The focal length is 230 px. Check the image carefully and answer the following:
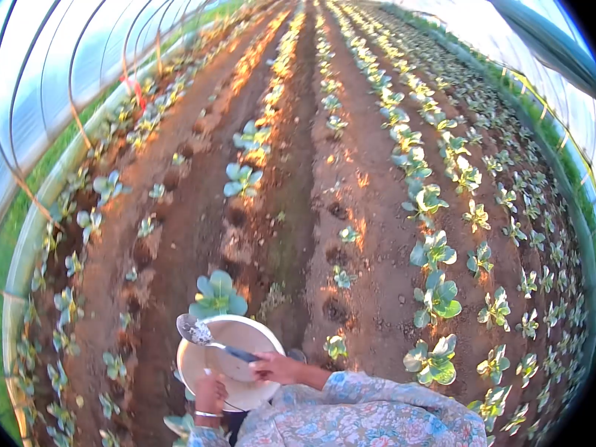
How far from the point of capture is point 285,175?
1.842m

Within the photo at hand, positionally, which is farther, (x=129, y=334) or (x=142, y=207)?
(x=142, y=207)

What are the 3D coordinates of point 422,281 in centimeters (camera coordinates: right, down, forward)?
(86.5, 40.3, 137.2)

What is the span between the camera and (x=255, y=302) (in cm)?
132.9

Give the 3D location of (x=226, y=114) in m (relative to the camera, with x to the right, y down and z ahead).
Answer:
(-0.711, -1.102, 2.049)

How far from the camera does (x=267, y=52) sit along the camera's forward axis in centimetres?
273.4

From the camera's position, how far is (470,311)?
1219 mm

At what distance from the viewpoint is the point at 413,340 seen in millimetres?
1188

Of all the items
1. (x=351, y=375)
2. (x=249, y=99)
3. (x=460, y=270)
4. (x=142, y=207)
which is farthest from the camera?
(x=249, y=99)

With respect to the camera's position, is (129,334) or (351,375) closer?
(351,375)

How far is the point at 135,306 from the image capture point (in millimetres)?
1159

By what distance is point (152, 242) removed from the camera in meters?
1.372

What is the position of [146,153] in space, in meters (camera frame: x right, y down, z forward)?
(-1.459, -0.674, 1.779)

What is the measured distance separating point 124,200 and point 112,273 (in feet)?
2.162

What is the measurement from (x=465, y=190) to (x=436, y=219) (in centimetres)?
43.2

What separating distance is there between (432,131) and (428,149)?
218mm

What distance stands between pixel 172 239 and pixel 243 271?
1.903 ft

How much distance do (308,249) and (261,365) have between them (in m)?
1.144

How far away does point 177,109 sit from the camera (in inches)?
82.14

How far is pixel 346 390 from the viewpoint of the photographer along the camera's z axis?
1.216 ft

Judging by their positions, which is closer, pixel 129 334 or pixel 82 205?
pixel 129 334

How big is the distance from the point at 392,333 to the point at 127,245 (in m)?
2.032

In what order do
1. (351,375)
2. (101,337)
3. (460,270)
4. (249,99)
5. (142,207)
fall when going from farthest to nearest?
(249,99) > (142,207) > (460,270) > (101,337) > (351,375)
